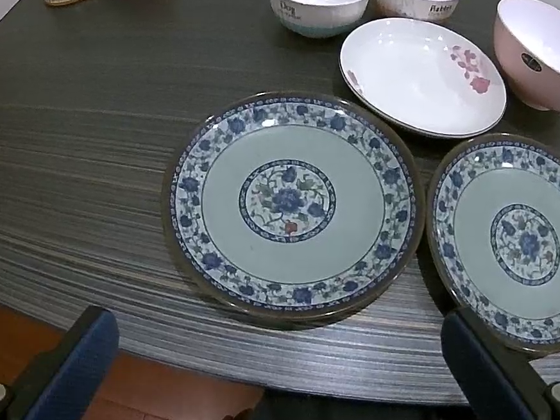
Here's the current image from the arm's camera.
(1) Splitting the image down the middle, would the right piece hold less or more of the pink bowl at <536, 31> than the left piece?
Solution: More
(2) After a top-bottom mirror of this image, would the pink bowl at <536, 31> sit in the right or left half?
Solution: Right
